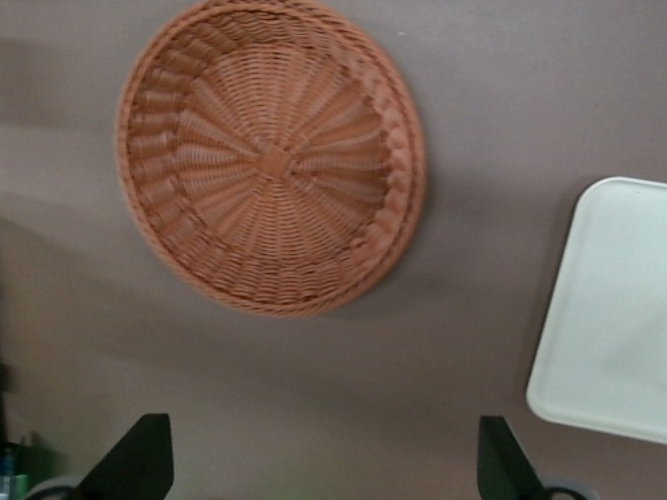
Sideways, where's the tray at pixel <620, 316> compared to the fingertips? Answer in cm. right by 26.3
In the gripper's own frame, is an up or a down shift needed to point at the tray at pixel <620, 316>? down
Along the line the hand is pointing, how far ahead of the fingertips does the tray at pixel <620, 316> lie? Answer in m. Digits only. 0.340
